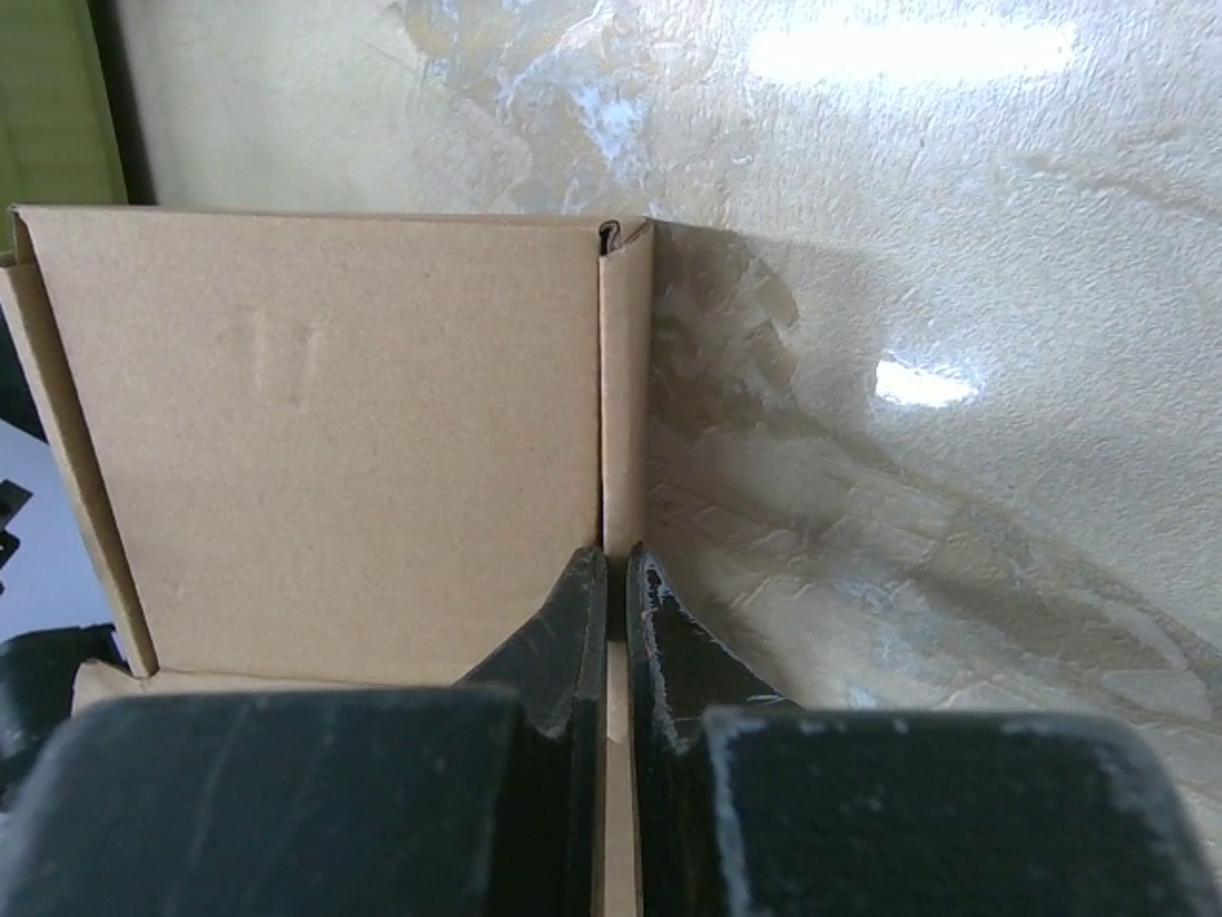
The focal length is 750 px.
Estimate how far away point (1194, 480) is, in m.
0.113
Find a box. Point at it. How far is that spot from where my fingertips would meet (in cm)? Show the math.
Where the fingertips would meet: at (619, 560), depth: about 14.9 cm
Box: at (340, 438), depth: about 14.3 cm
Ahead = object depth - fingertip depth = 14.3 - 14.9 = -0.6 cm
Right of the fingertips: about -5.3 cm
Down from the fingertips: about -2.4 cm
Distance = sqrt(ahead^2 + right^2 + down^2) = sqrt((-0.6)^2 + (-5.3)^2 + (-2.4)^2) = 5.8 cm
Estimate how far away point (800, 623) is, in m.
0.174
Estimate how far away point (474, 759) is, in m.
0.033
